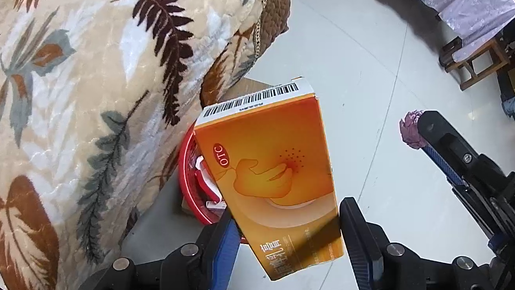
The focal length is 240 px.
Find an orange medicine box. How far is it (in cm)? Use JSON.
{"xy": [262, 144], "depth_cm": 8.4}
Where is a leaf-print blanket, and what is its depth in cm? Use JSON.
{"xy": [108, 21], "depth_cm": 18.6}
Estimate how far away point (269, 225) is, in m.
0.100
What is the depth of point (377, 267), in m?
0.066
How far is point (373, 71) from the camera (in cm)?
100.6
